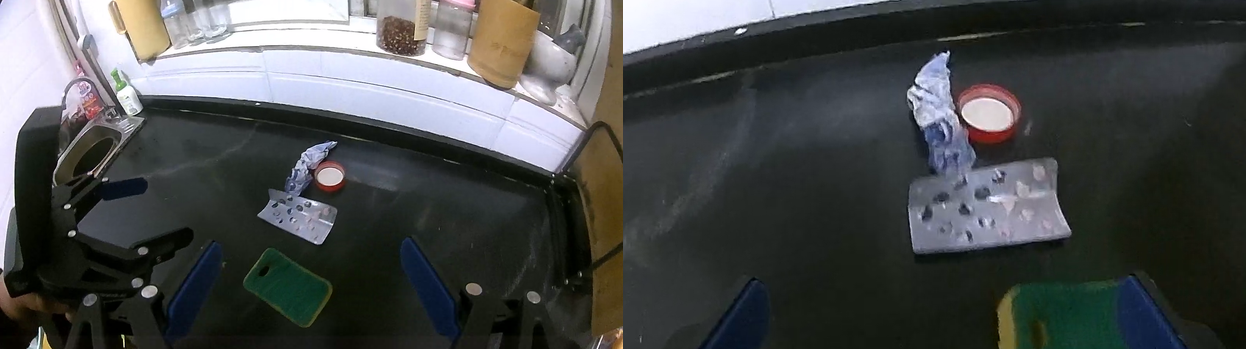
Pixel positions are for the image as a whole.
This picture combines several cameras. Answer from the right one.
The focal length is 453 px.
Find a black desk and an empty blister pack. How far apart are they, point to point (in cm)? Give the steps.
Black desk: pixel (714, 206), depth ≈ 30.9 cm
Empty blister pack: pixel (987, 206), depth ≈ 31.2 cm
Offset in the image plane ≈ 20.1 cm
Depth offset = 31.2 − 30.9 = 0.3 cm
Distance = √(offset in the image plane² + depth offset²) = √(20.1² + 0.3²) = 20.1 cm
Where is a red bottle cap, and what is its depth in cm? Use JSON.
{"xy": [989, 115], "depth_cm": 36.0}
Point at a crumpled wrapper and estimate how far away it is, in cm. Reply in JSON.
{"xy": [940, 122], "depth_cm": 33.3}
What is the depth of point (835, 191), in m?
0.322
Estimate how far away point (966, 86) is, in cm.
39.1
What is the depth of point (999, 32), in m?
0.437
